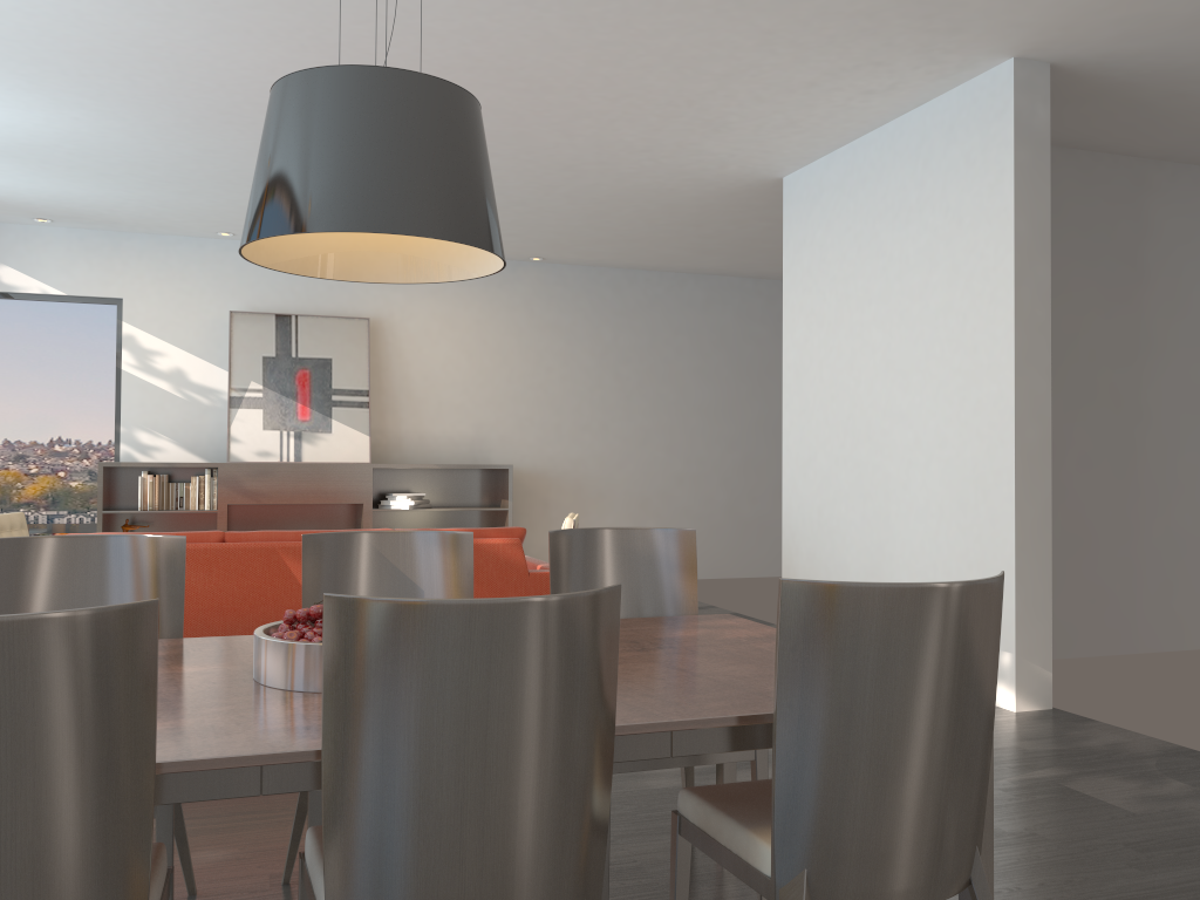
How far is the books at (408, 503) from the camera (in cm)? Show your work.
Edge pixels: (380, 504), (429, 504)
Physical span ≈ 44.3 cm
Span in the image = 429 - 380 = 49 px
Focal length ≈ 1040 px
Depth = focal length · physical span / span in the image = 1040 · 44.3 / 49 = 940.2 cm
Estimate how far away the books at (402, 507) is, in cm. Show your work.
Edge pixels: (378, 507), (429, 504)
Physical span ≈ 45.6 cm
Span in the image = √((429 - 378)² + (507 - 504)²) = 51 px
Depth = focal length · physical span / span in the image = 1040 · 45.6 / 51 = 929.9 cm
